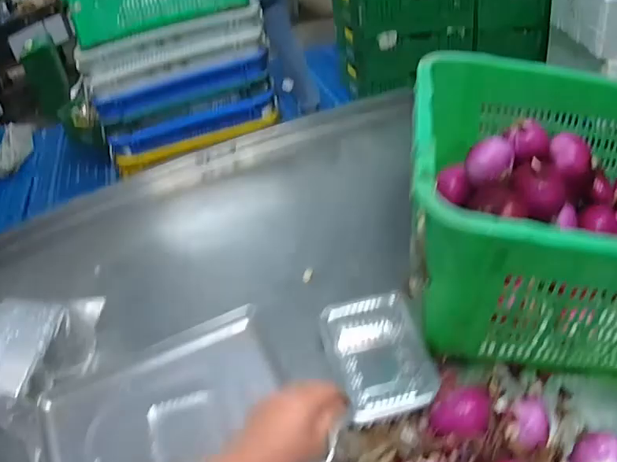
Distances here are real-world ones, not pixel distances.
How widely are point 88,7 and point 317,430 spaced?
1394 millimetres

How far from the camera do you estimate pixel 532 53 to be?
89.43 inches

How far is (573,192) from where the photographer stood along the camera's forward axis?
2.383ft

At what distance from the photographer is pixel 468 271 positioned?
0.519 metres

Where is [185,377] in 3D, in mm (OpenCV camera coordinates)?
(-153, 180, 568)

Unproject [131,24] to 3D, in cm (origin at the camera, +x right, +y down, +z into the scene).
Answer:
(-51.6, -64.3, 130.2)

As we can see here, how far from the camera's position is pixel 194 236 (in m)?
0.911

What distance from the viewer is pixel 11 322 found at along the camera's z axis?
0.638m

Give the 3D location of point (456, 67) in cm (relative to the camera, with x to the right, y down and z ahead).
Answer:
(23.6, -26.8, 72.3)

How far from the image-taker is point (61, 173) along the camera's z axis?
2.365m

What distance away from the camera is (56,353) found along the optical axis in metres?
0.658

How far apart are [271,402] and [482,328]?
1.068ft

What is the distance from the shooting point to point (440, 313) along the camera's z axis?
0.616 metres

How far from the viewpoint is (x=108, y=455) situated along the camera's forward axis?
1.633 ft
